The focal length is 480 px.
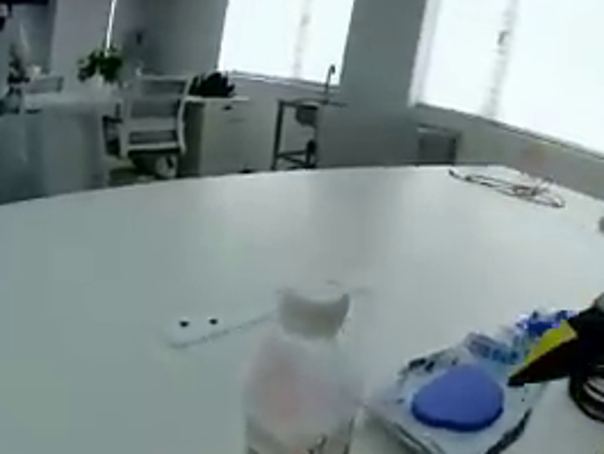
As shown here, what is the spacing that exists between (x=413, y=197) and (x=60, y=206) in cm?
84.2

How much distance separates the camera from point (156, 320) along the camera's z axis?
0.51 m

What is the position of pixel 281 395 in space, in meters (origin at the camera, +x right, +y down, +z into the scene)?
(-0.012, 0.082, 0.225)

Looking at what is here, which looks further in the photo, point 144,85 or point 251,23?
point 251,23

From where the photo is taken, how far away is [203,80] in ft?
11.54

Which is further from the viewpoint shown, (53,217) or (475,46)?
(475,46)

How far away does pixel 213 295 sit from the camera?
0.58 meters

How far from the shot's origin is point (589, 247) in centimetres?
101.8

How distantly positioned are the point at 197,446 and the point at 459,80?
2852mm

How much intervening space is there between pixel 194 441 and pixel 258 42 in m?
4.30

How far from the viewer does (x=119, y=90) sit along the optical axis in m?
3.12

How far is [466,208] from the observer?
1.17m

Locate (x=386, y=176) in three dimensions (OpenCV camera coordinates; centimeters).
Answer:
(24.8, -15.1, 141.1)

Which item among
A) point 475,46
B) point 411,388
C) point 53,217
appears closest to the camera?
point 411,388

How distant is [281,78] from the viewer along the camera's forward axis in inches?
157.23

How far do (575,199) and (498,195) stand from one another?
0.48 m

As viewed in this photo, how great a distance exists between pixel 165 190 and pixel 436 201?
0.67 metres

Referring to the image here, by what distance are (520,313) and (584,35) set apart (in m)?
2.25

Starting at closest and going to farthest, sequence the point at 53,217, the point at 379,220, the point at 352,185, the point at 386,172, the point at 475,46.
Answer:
the point at 53,217, the point at 379,220, the point at 352,185, the point at 386,172, the point at 475,46

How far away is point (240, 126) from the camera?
358.0cm

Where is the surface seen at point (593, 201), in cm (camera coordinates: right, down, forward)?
(116.3, -13.1, 168.0)

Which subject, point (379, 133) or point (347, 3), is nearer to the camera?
point (379, 133)

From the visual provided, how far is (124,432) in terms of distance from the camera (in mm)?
340
